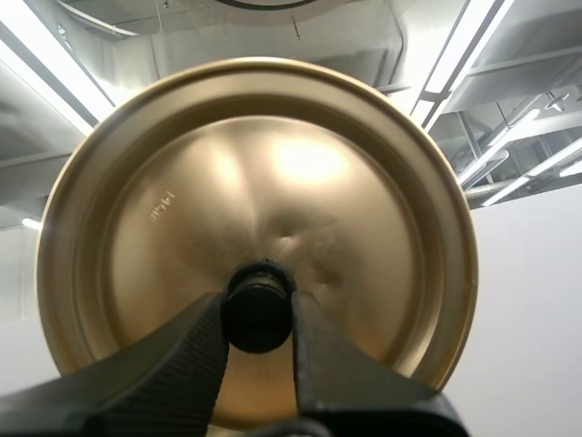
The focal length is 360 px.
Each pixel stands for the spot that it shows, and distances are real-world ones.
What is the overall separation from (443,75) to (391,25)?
42.1 cm

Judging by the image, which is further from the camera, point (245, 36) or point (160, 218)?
point (245, 36)

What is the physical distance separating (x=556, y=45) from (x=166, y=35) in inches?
96.51

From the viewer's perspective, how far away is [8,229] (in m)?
4.369

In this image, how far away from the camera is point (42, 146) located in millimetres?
2312

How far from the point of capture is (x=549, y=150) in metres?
4.865

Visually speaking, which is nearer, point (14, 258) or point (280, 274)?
point (280, 274)

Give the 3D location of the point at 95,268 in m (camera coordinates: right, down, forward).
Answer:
(-0.089, 0.022, 0.154)

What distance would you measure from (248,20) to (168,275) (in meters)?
1.560

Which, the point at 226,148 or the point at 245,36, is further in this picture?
the point at 245,36

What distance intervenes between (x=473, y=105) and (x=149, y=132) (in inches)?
120.06

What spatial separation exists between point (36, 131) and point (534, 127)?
4.323 m

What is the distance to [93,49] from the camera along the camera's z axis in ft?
6.787

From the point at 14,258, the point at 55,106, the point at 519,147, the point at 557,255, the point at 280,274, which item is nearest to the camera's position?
the point at 280,274

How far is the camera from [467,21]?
5.554ft

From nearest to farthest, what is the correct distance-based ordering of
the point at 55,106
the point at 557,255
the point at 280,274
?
the point at 280,274
the point at 557,255
the point at 55,106

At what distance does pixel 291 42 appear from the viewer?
1.986 meters

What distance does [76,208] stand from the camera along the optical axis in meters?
0.146

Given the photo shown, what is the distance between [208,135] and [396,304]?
4.42 inches

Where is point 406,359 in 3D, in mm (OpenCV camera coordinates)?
(48, 62, 155)

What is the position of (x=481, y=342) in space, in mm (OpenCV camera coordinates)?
(222, 151, 424)

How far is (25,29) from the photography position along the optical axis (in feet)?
4.601

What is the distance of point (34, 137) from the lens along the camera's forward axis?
2.225 meters
